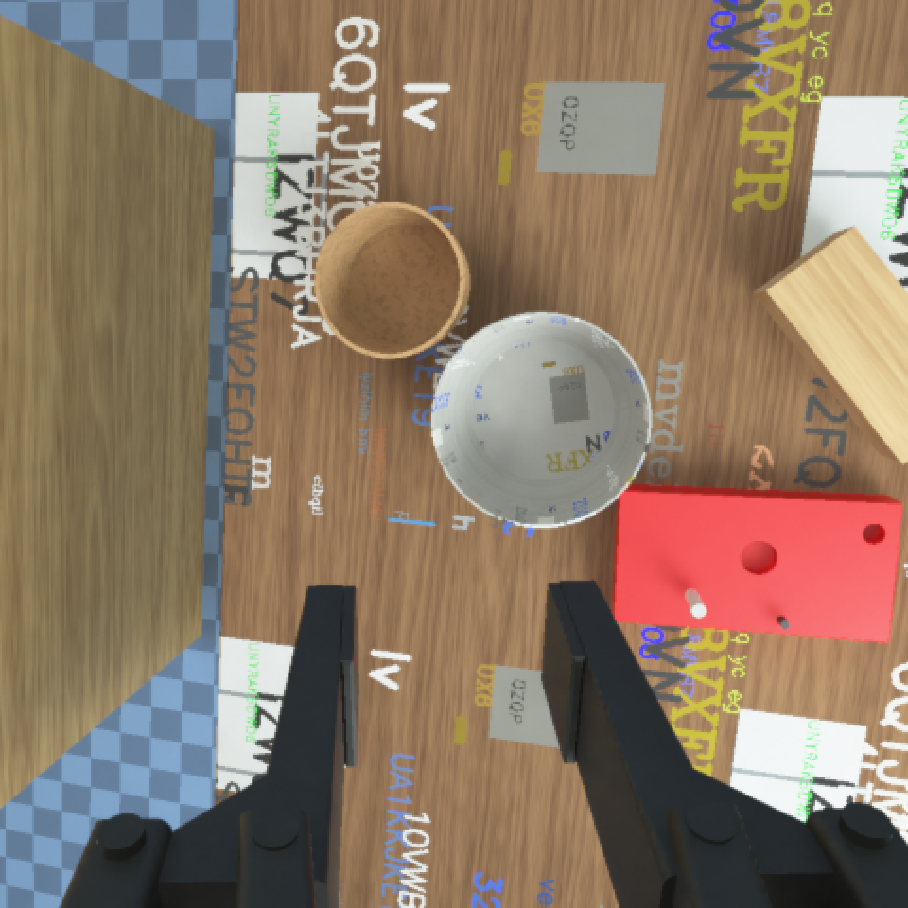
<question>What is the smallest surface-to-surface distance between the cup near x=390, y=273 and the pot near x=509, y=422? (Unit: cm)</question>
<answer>about 1.1 cm</answer>
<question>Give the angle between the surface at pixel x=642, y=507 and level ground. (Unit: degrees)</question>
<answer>about 0°</answer>
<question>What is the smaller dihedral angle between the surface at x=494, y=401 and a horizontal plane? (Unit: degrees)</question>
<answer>about 0°</answer>
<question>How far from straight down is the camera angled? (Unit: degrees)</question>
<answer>about 11°</answer>
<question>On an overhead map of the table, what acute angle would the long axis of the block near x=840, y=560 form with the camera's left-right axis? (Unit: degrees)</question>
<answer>about 1°</answer>
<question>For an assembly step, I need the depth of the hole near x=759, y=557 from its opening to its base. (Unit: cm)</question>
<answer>about 0.9 cm</answer>
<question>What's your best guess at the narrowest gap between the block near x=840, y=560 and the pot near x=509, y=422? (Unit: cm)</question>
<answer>about 1.1 cm</answer>
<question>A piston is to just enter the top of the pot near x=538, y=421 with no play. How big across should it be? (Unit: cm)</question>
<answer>about 10.7 cm</answer>
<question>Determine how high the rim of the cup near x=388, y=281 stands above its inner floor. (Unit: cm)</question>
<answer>about 5.2 cm</answer>
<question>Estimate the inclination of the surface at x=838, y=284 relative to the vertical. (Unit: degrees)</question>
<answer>about 90°</answer>
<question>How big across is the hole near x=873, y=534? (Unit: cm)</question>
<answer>about 1.1 cm</answer>
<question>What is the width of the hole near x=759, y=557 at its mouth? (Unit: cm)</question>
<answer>about 1.9 cm</answer>
